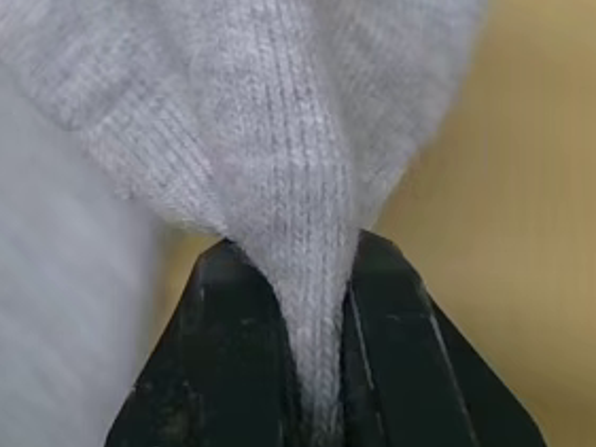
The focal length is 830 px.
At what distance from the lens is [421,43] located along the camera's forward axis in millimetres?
107

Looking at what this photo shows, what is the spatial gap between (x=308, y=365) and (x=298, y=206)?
0.014 metres

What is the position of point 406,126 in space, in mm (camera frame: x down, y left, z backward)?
(-12, -13, -105)

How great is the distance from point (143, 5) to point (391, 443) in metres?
0.052

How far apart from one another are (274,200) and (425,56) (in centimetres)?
4.1

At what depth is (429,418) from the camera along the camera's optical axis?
0.066m

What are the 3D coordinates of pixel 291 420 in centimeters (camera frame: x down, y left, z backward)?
(1.5, 0.1, -6.7)

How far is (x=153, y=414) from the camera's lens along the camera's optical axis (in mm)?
68

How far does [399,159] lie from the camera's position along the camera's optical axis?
0.103 m

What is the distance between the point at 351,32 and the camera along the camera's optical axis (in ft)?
0.319

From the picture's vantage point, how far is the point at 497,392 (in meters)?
0.072

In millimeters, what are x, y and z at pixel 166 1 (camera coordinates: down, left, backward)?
(-23, 14, -83)

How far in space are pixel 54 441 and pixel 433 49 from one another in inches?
3.29

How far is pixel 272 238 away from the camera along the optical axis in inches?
3.05

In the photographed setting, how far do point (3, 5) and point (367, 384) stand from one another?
0.199ft

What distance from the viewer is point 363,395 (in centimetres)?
6.9

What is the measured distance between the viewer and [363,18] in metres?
0.100

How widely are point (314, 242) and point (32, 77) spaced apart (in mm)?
41
